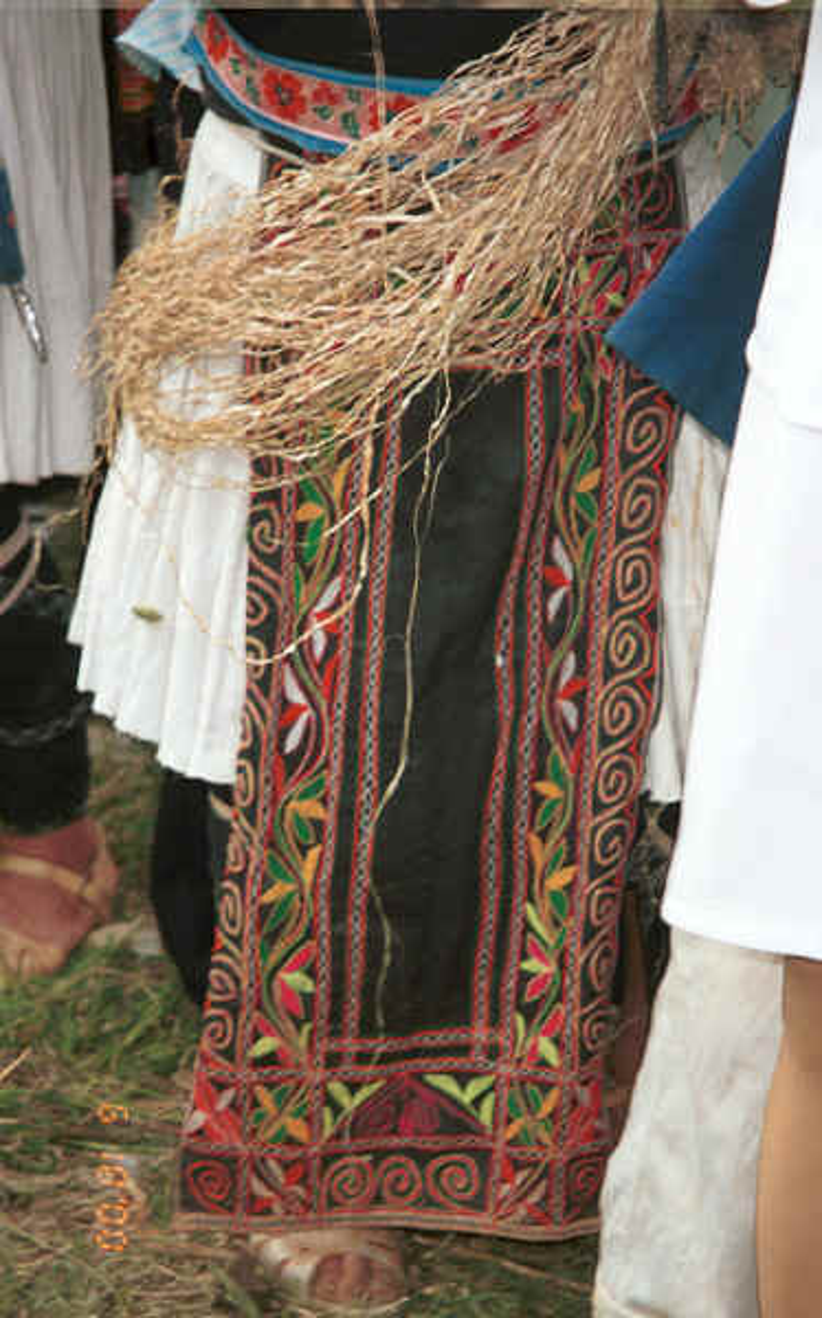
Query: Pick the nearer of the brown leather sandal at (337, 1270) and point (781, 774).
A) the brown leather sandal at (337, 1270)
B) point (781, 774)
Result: B
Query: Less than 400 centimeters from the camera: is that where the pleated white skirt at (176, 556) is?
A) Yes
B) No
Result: A
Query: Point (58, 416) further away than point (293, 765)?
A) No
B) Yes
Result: B
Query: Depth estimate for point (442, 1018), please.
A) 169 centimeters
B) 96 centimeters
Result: A
